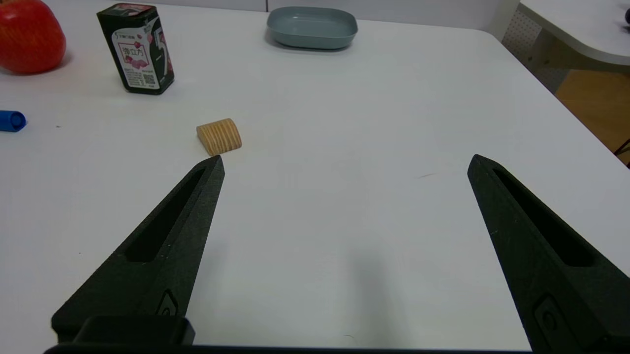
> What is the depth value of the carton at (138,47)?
Around 12.2 inches.
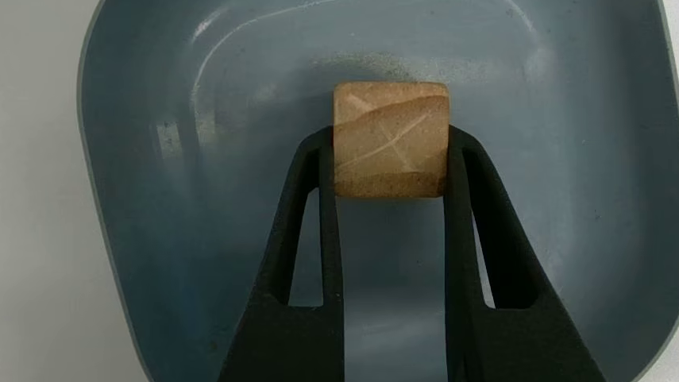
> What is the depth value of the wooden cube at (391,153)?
Around 4.3 inches.
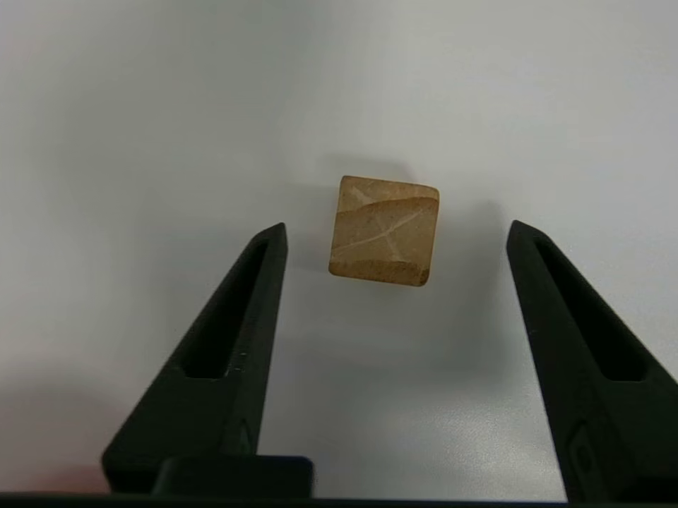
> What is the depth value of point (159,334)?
Around 5.9 inches.
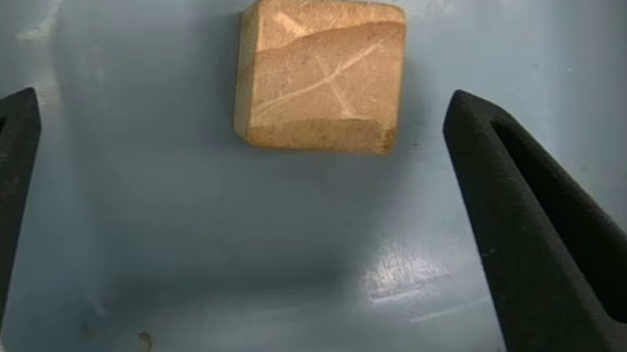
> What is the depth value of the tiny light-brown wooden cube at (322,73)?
Around 4.7 inches.
